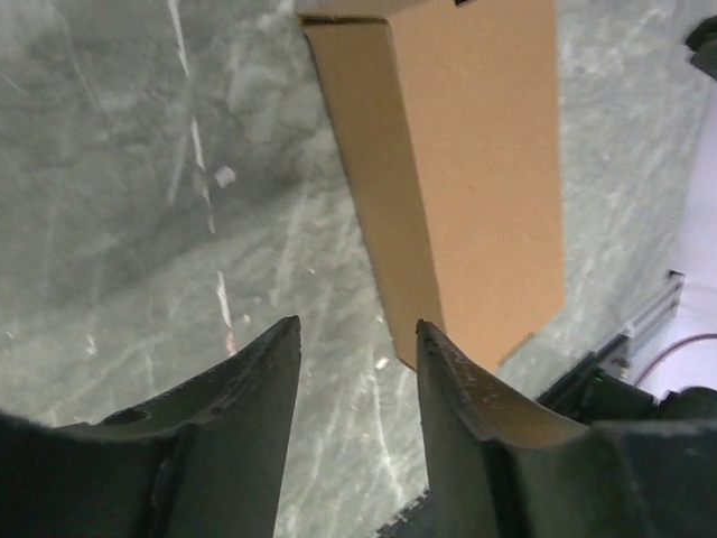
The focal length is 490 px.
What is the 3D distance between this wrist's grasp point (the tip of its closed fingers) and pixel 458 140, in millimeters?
84

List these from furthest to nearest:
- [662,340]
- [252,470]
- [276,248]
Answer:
[662,340] > [276,248] > [252,470]

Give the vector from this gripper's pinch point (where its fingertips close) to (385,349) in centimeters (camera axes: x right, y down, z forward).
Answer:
(1.6, 2.7, 12.4)

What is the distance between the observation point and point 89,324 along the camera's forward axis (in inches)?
6.51

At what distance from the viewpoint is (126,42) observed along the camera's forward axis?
14.8 centimetres

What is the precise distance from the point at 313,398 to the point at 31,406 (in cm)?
12.2

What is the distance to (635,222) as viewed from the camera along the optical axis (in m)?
0.482

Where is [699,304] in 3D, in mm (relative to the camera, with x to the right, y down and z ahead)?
(482, 50, 657)

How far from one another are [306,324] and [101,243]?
0.097 meters

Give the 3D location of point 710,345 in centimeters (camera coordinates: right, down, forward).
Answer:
(50.3, 10.9, 66.2)

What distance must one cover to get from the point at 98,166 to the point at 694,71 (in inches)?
21.52

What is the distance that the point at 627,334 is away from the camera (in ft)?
1.866

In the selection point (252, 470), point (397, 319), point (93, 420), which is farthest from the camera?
point (397, 319)

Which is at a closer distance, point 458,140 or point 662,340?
point 458,140

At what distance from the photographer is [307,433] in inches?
9.92

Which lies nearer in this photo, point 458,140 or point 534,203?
point 458,140

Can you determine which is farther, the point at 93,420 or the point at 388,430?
the point at 388,430

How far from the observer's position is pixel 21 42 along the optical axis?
0.436 feet

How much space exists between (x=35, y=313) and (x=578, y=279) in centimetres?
40.5

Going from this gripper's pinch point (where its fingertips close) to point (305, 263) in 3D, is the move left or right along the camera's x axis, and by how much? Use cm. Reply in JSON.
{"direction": "left", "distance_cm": 2.3}

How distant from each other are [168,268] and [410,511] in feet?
0.878

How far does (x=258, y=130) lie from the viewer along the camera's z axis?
0.185 m

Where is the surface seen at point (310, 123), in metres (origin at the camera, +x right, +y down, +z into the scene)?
(-0.019, -0.059, 0.199)

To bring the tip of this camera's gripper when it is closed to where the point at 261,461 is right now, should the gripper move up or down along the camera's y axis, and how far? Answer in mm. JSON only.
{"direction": "down", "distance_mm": 19}

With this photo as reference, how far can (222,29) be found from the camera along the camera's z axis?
0.543 feet

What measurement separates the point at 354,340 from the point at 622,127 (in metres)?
0.306

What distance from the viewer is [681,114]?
47.8cm
